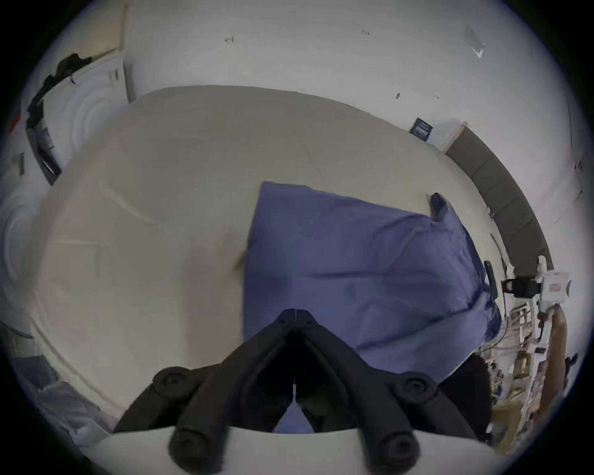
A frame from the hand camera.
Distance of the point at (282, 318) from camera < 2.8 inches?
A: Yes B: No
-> B
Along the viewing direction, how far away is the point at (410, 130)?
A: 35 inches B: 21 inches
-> A
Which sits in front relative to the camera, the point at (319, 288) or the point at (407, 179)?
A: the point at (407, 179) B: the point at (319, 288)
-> B
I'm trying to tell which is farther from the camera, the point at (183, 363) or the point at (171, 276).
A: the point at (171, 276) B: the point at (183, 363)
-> A
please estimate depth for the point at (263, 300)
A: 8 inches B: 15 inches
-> A
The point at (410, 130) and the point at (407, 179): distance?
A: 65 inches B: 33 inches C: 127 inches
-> B
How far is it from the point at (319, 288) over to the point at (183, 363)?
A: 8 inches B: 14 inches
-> A
